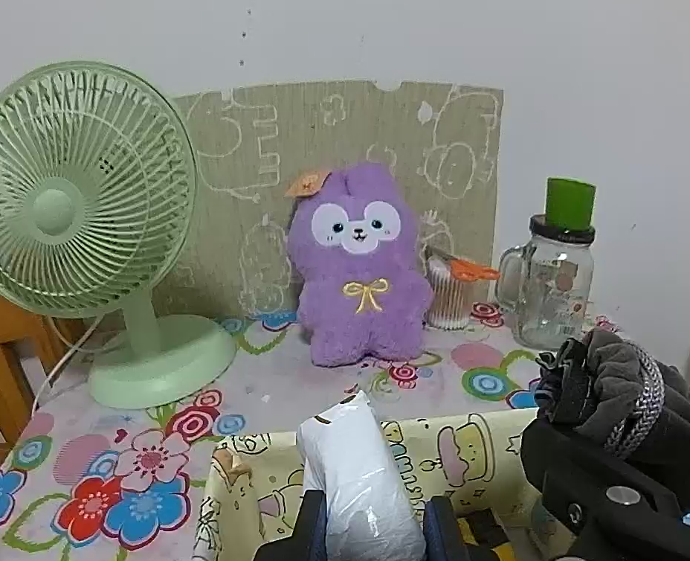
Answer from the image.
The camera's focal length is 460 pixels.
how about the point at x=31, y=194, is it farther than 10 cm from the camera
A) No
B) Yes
B
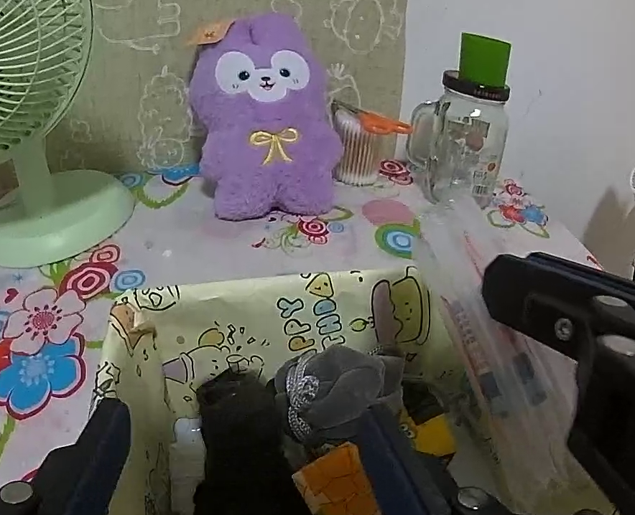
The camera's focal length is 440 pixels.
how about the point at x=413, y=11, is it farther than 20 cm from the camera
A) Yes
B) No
A
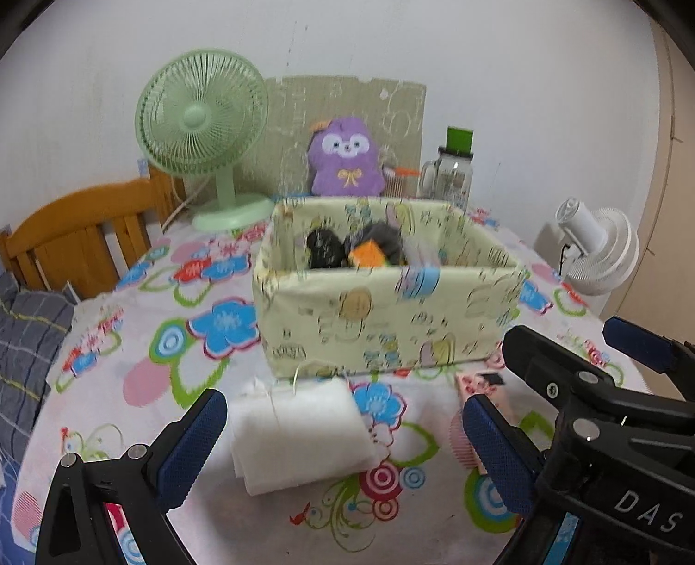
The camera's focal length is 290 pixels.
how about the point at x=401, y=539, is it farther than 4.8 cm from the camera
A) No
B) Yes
B
